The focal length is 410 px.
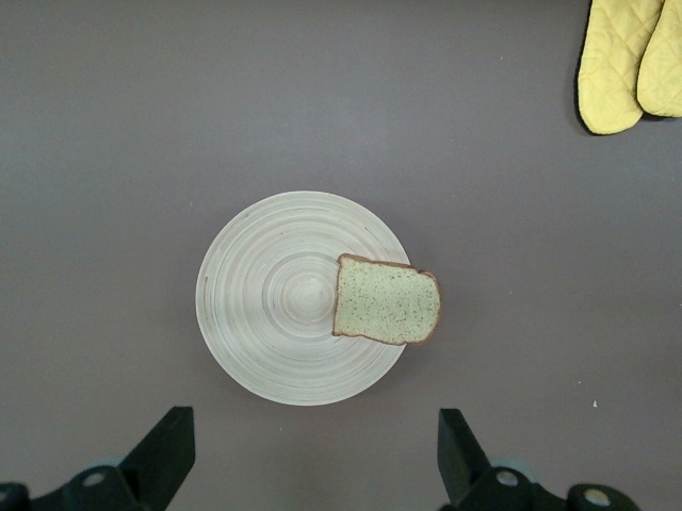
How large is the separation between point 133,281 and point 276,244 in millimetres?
216

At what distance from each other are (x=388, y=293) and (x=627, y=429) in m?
0.45

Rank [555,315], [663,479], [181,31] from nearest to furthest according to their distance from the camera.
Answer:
[181,31] < [555,315] < [663,479]

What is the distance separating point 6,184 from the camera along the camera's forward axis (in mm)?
564

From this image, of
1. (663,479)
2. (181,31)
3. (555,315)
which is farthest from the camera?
(663,479)

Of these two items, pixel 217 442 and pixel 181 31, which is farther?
pixel 217 442

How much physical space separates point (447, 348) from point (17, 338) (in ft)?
2.06

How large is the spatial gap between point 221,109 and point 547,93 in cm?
44.7

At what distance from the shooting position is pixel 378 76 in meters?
0.56

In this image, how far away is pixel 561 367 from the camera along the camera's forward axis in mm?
620

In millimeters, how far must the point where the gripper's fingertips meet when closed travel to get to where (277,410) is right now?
495

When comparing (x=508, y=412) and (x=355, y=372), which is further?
(x=508, y=412)

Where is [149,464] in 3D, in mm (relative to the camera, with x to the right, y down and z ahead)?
(-55, 58, 117)

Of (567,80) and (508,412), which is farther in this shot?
(508,412)

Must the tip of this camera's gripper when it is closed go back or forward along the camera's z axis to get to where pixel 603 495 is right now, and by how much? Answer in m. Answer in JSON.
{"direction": "back", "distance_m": 0.071}

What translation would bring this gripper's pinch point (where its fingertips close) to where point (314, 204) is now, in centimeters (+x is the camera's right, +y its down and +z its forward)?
(-2.9, -13.5, 38.4)

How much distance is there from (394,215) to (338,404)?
29.4cm

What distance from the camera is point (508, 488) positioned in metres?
0.10

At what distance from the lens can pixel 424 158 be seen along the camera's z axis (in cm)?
57.4

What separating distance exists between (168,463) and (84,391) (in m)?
0.59

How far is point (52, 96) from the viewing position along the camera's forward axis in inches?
21.63

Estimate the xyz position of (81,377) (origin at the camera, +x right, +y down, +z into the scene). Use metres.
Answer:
(-0.388, 0.173, 0.605)

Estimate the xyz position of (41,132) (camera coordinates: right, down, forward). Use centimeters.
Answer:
(-41.2, -17.3, 55.6)

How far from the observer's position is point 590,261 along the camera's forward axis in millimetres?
598

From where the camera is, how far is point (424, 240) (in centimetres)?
59.1

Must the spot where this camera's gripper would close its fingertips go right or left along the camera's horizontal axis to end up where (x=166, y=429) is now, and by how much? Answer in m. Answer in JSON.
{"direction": "left", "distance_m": 0.046}

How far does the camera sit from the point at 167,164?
566mm
